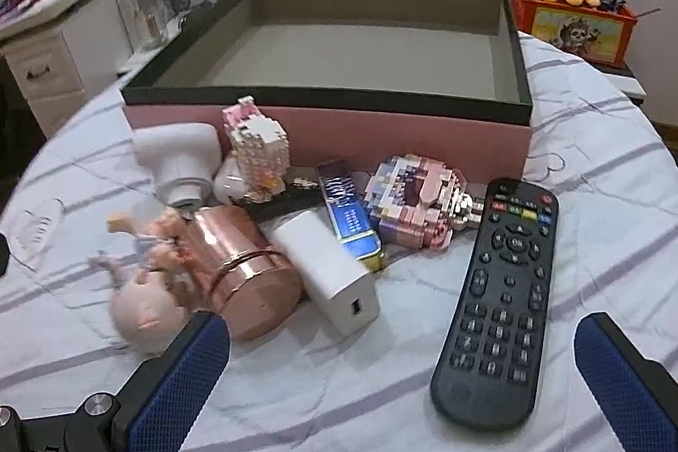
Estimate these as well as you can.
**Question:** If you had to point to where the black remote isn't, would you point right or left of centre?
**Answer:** Left.

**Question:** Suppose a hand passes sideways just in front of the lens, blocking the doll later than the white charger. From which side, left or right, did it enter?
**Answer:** Right.

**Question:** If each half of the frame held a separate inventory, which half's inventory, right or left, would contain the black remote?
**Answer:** Right.

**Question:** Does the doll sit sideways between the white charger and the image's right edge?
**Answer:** No.

